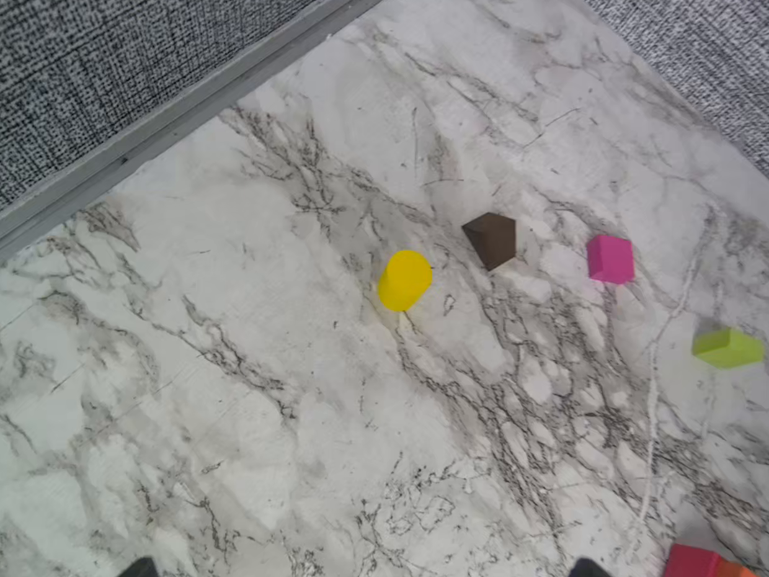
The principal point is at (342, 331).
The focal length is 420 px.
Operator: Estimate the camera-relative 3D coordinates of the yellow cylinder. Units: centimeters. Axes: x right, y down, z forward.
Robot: (2.7, -3.7, 26.3)
